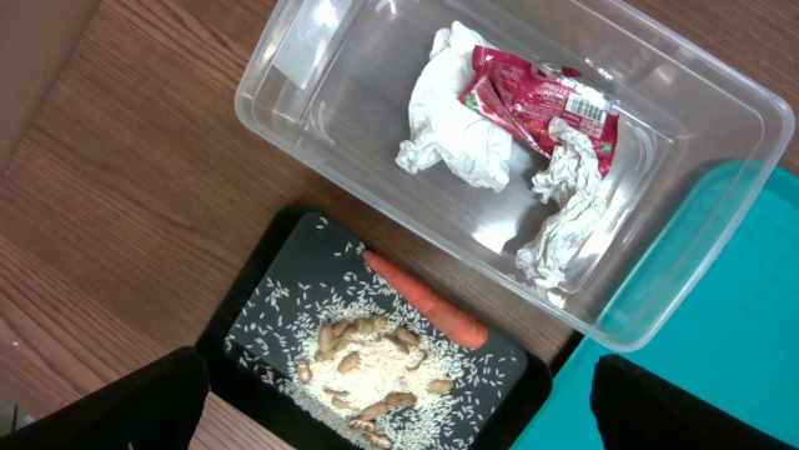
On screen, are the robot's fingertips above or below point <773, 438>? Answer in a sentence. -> The robot's fingertips appear above point <773, 438> in the image.
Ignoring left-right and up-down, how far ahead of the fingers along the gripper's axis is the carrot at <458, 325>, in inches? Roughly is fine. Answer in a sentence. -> Moving straight along its axis, the tool tip reaches the level of the carrot at <458, 325> after 8 inches.
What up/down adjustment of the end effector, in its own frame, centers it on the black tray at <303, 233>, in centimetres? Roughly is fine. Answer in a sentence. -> In gripper coordinates, the vertical correction needed to align with the black tray at <303, 233> is 10 centimetres down.
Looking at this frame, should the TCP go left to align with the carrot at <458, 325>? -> No
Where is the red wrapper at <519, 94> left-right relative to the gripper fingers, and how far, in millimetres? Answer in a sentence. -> The side offset from the fingertips to the red wrapper at <519, 94> works out to 91 millimetres to the right.
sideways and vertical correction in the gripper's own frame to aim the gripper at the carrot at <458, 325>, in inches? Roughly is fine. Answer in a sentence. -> To center the carrot at <458, 325> on the tool axis, the gripper moves 2 inches to the right and 6 inches down.
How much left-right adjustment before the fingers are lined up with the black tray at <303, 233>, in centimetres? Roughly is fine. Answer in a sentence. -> Laterally, the black tray at <303, 233> lies away from the gripper tips by 9 centimetres to the left.
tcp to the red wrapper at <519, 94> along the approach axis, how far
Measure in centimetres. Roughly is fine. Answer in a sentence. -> Projected onto the approach axis, the distance from the fingertips to the red wrapper at <519, 94> comes to 25 centimetres.
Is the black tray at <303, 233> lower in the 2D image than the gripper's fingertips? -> No.
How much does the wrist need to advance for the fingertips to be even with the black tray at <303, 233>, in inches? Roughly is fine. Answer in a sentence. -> The forward offset of the black tray at <303, 233> from the gripper's fingertips along the gripper's axis is 10 inches.
